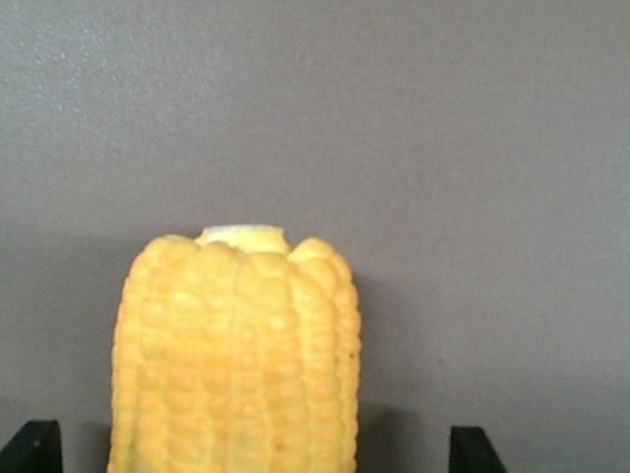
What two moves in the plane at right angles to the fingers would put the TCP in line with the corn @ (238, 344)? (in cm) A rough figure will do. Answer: Left by 0 cm / up by 4 cm
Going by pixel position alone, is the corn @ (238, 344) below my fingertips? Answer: No
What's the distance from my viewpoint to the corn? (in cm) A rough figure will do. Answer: 12 cm
